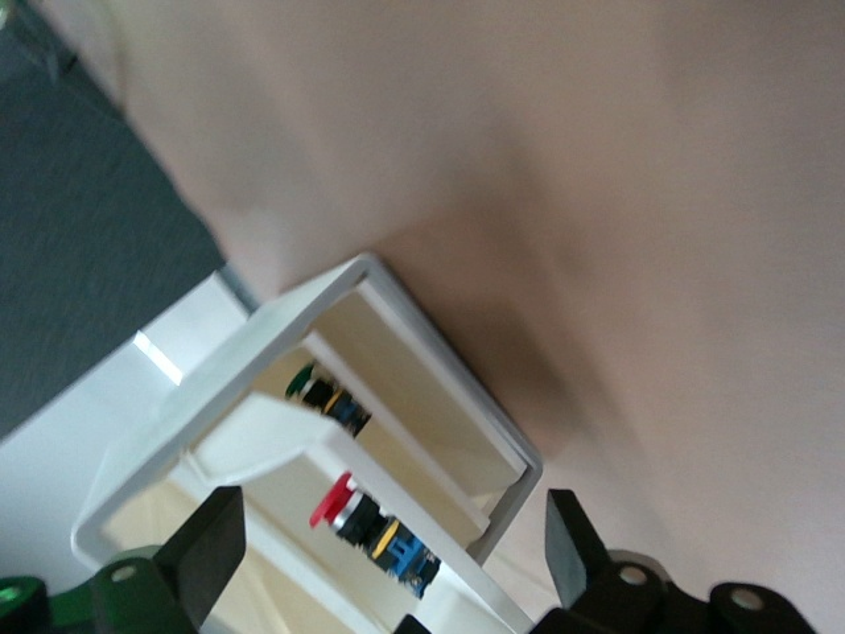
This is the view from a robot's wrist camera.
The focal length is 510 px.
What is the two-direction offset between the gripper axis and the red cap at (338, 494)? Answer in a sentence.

The in-plane displacement from the gripper axis to the red cap at (338, 494) amounts to 0.040 meters left and 0.046 meters down.

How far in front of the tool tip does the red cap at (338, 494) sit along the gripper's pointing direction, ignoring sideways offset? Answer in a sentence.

The approach depth from the fingertips to the red cap at (338, 494) is about 0.122 meters.

